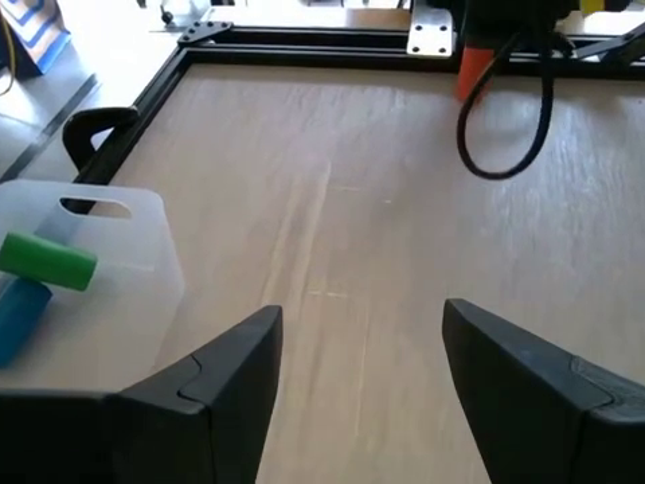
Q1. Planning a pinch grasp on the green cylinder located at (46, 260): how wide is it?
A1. 1.2 in

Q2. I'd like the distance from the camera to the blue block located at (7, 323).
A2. 11.8 in or so.

